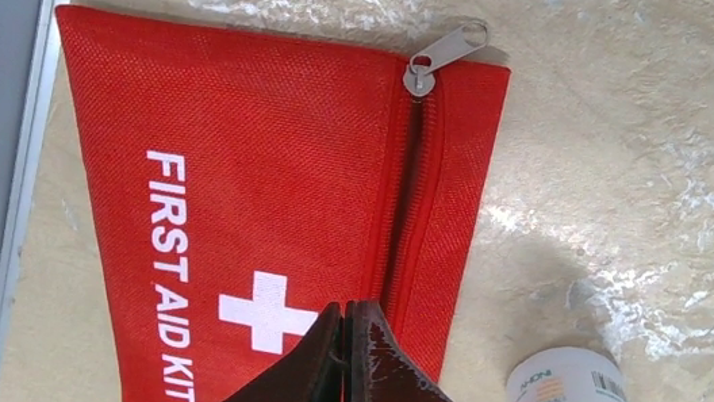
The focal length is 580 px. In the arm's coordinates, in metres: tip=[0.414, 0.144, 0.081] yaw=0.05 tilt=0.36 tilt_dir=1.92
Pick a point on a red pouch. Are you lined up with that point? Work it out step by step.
Red pouch: pixel (287, 182)
Spot straight below the gripper: (380, 213)
Offset right in the image ≈ -0.031 m
Offset up in the image ≈ 0.010 m
Image right, in the arm's axes = (cos(yaw), sin(yaw)) = (cos(0.05), sin(0.05)) = (0.999, 0.050)
Image up, in the arm's axes = (-sin(yaw), cos(yaw)) = (-0.050, 0.999)
Move = offset right × image right + offset up × image up = -0.031 × (0.999, 0.050) + 0.010 × (-0.050, 0.999) = (-0.031, 0.008) m
Target = tip + move = (0.414, 0.144) + (-0.031, 0.008) = (0.383, 0.152) m
Distance to move = √((-0.031)² + 0.008²) = 0.032 m
Lined up (within 0.02 m)? 0.032 ≥ 0.02, so no
